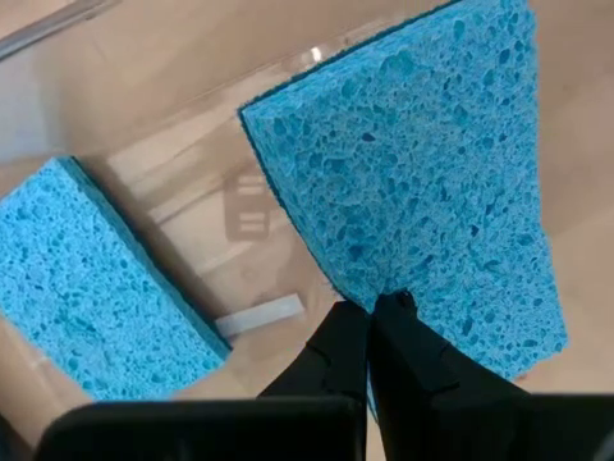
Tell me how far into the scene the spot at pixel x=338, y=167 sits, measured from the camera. Its depth is about 0.090 meters.
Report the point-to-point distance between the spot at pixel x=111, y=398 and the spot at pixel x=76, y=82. I'd say 0.126 meters.
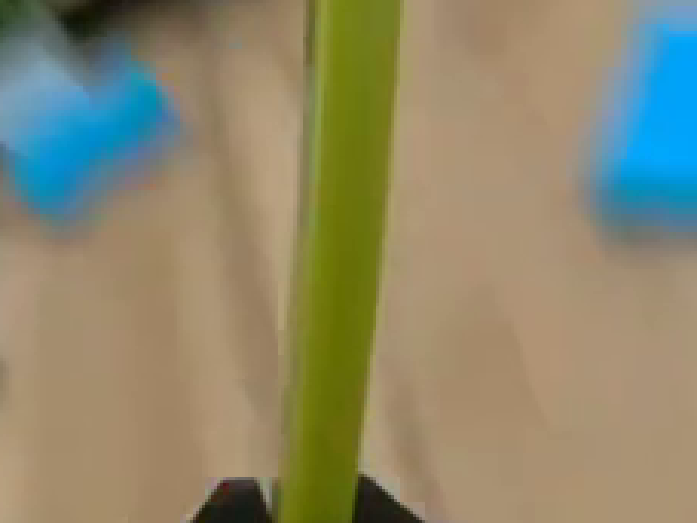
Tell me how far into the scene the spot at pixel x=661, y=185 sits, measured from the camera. Its depth is about 0.402 meters.
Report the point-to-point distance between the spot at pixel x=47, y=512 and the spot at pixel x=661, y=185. I'd say 0.294 meters.
